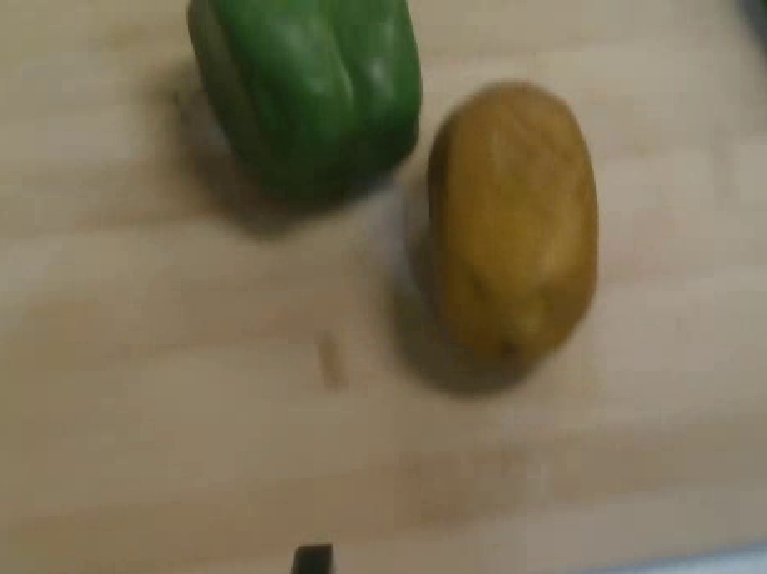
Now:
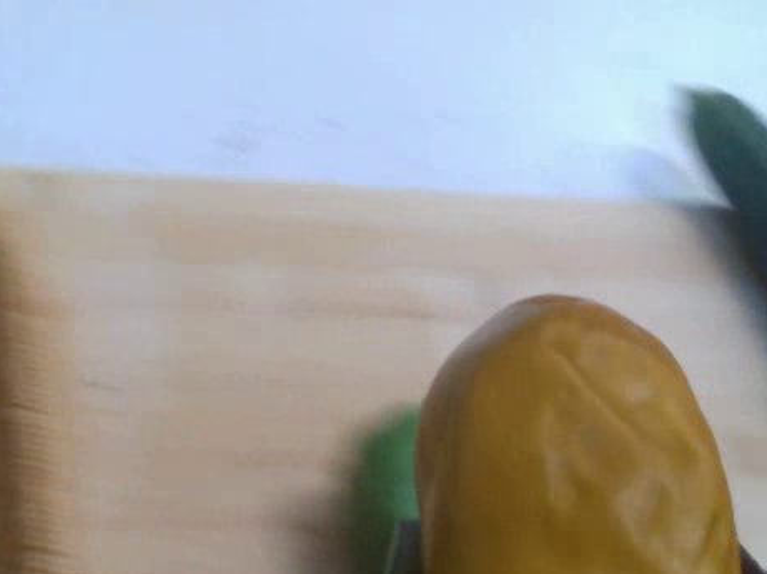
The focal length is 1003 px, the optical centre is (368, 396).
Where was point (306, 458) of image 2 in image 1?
[162, 31]
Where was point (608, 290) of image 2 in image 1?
out of view
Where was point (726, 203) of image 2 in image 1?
out of view
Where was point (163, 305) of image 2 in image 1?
out of view
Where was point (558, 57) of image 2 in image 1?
out of view
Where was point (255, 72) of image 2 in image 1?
out of view
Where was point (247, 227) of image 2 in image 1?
out of view
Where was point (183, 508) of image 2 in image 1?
[42, 96]
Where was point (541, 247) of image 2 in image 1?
out of view
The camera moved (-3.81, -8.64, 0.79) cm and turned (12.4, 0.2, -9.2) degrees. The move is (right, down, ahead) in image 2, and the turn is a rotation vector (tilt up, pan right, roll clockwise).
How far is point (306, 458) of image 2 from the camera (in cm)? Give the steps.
In image 1: (162, 31)
Lens distortion: small
Corrected for the turn = (162, 31) rotated by (-12.4, -0.2, 9.2) degrees = (211, 235)
Parallax in y = 235 - 458 = -223 px
Pixels from centre = 235 - 396 = -161 px
Depth = (focal length * move down - pixels from centre * move ahead) / parallax = (1003 * (-8.64) - (-161) * 0.79) / (-223) = (-8665.92 - (-127.19)) / (-223) = -8538.73 / (-223) = 38.3 cm
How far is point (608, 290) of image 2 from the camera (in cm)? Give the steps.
In image 1: out of view, so can't triangulate
Depth: about 44.3 cm
